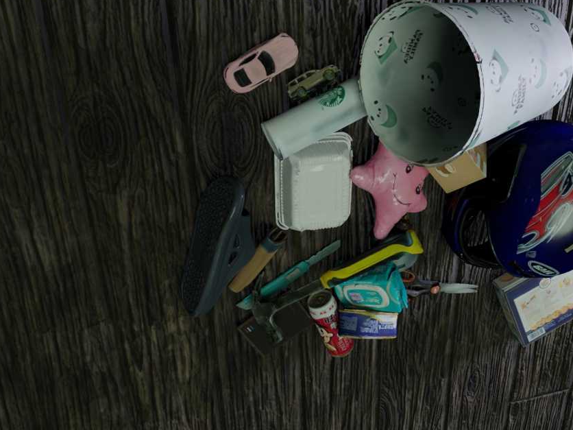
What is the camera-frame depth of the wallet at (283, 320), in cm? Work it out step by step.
Edge pixels: (246, 341), (305, 307)
Physical span across the view ≈ 12.7 cm
Span in the image = √((305 − 246)² + (341 − 307)²) = 68 px
Focal length ≈ 630 px
Depth = focal length × physical span / span in the image = 630 × 12.7 / 68 = 117.7 cm
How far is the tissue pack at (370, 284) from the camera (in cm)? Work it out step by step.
Edge pixels: (332, 288), (405, 288)
Physical span across the view ≈ 13.4 cm
Span in the image = 405 − 332 = 73 px
Depth = focal length × physical span / span in the image = 630 × 13.4 / 73 = 115.6 cm
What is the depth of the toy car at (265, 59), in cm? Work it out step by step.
Edge pixels: (226, 85), (295, 42)
Physical span across the view ≈ 12.3 cm
Span in the image = √((295 − 226)² + (85 − 42)²) = 81 px
Depth = focal length × physical span / span in the image = 630 × 12.3 / 81 = 95.7 cm
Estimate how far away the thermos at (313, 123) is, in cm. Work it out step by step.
Edge pixels: (268, 142), (361, 96)
Physical span across the view ≈ 16.4 cm
Span in the image = √((361 − 268)² + (142 − 96)²) = 104 px
Depth = focal length × physical span / span in the image = 630 × 16.4 / 104 = 99.3 cm
